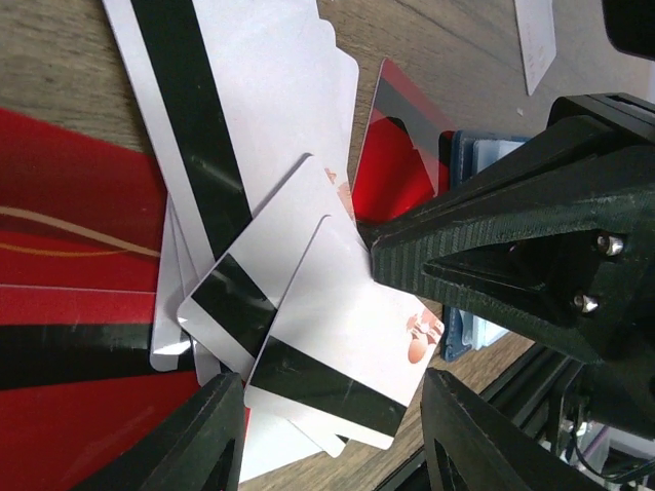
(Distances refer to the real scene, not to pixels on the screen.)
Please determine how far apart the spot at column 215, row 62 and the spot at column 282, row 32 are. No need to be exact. roughly 2 cm
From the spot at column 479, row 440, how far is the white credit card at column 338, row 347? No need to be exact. roughly 6 cm
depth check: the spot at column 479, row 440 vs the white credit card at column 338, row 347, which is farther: the white credit card at column 338, row 347
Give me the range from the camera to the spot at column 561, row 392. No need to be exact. roughly 33 cm
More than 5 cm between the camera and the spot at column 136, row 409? yes
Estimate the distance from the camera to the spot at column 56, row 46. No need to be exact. roughly 7 cm
